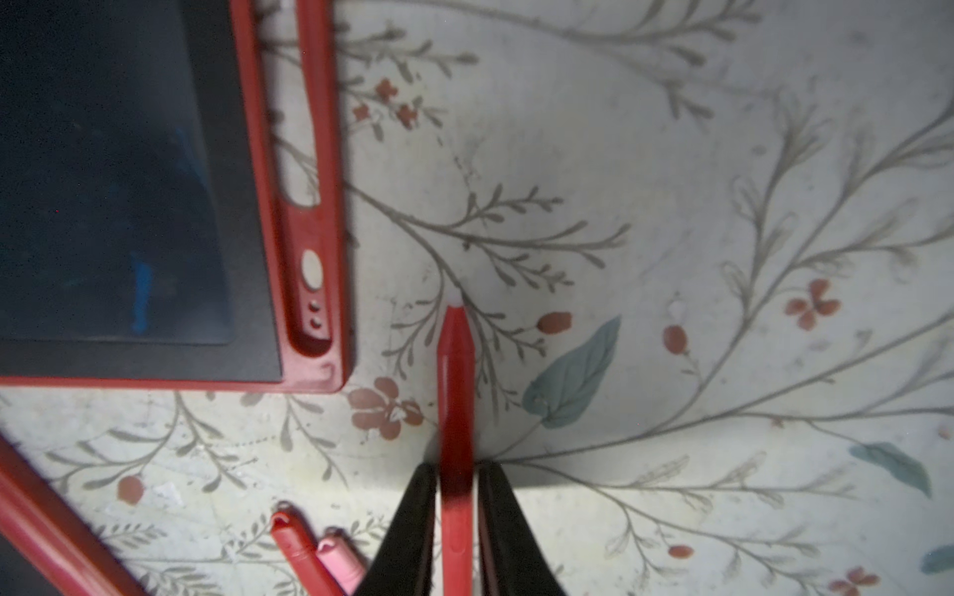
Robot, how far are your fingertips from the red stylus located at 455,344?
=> 42 mm
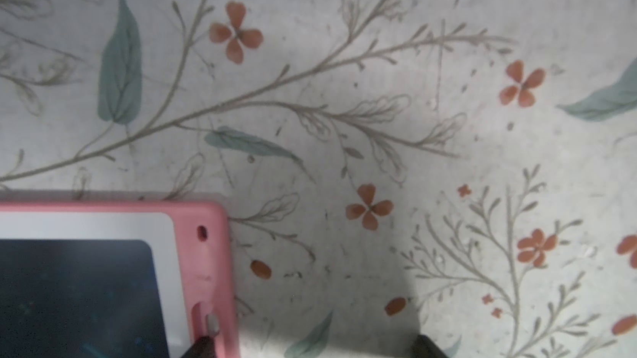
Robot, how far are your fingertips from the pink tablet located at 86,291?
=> 81 mm
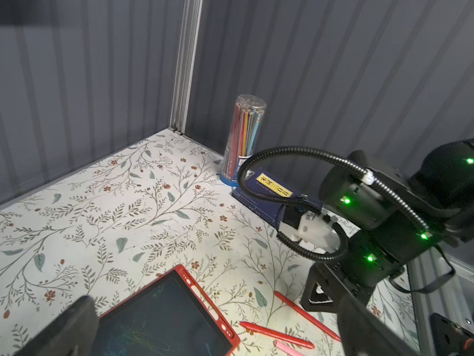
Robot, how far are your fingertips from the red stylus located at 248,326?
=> 323 mm
